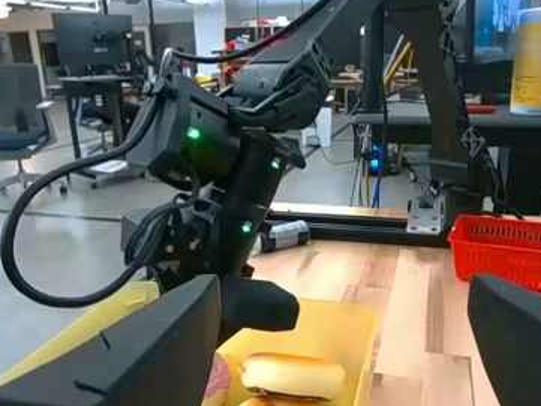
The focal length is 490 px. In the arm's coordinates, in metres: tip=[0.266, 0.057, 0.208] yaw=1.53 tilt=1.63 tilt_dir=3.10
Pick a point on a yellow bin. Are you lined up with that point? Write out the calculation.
Yellow bin: at (334, 334)
Going straight down, the gripper lands: below the image
Gap right in the image ≈ 0.008 m
Gap up in the image ≈ 0.295 m
Image right, in the arm's axes = (cos(yaw), sin(yaw)) = (cos(1.53), sin(1.53)) = (0.041, 0.999)
Image up, in the arm's axes = (-sin(yaw), cos(yaw)) = (-0.999, 0.041)
Move = gap right × image right + gap up × image up = 0.008 × (0.041, 0.999) + 0.295 × (-0.999, 0.041) = (-0.294, 0.020) m
New position = tip + move = (0.266, 0.057) + (-0.294, 0.020) = (-0.028, 0.077) m
Distance to move = √((-0.294)² + 0.020²) = 0.295 m
Lined up (within 0.02 m)? 0.295 ≥ 0.02, so no
